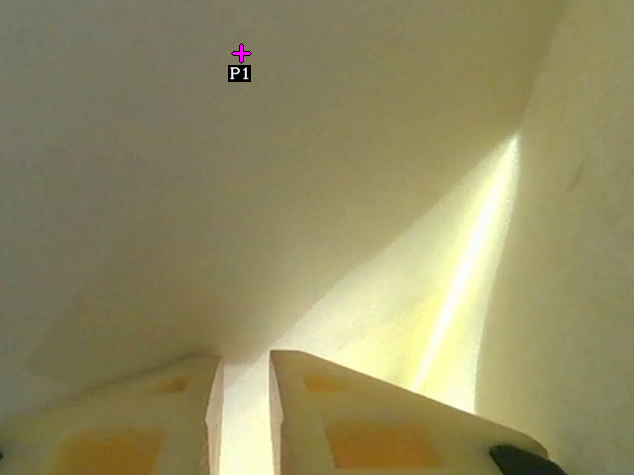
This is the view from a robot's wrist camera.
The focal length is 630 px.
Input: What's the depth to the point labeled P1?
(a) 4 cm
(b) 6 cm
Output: (b)
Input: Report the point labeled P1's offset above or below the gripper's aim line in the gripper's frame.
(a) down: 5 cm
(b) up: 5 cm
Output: (b)
